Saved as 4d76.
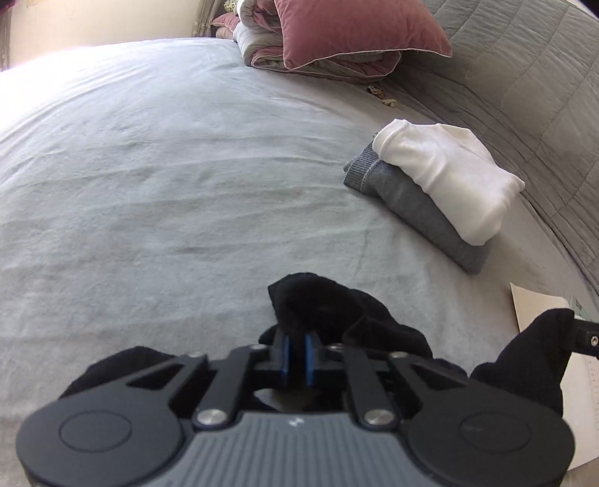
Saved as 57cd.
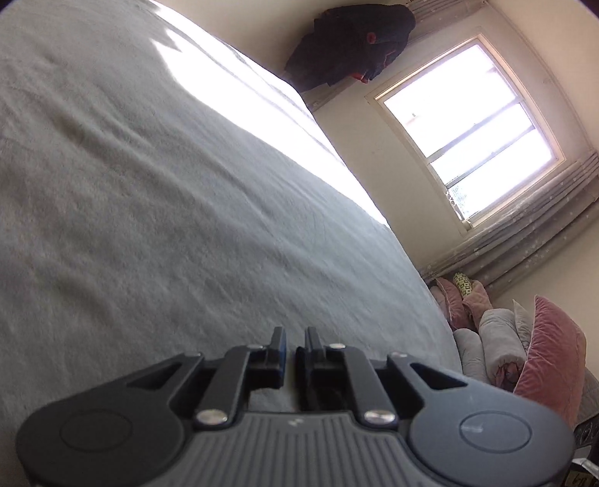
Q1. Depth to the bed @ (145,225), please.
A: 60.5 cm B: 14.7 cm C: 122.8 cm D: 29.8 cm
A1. B

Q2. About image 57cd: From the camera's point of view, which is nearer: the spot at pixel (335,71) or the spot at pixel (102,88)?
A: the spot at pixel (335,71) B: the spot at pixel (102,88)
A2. B

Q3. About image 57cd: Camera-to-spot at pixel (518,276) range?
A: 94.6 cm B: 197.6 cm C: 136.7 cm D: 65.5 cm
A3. B

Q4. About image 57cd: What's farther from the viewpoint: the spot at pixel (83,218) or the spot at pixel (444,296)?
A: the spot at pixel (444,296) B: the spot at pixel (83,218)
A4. A

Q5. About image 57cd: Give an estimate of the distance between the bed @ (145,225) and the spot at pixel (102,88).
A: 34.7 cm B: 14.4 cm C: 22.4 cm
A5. B

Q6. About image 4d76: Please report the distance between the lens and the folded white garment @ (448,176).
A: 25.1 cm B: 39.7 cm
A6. A

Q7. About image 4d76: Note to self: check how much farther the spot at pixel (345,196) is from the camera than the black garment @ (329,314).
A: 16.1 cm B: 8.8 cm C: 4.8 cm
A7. A

